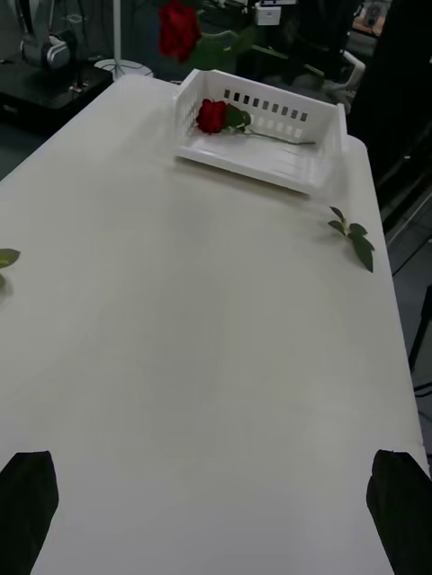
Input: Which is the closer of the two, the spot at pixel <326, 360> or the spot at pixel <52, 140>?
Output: The spot at pixel <326, 360>.
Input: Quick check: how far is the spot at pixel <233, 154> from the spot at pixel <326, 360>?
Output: Close to 527 millimeters.
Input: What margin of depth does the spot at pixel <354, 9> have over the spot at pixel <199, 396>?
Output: Approximately 1334 millimeters.
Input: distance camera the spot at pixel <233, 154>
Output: Around 811 millimeters.
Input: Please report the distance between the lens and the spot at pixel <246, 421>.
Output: It's about 424 millimeters away.
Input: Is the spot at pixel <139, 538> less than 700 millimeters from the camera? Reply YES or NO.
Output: YES
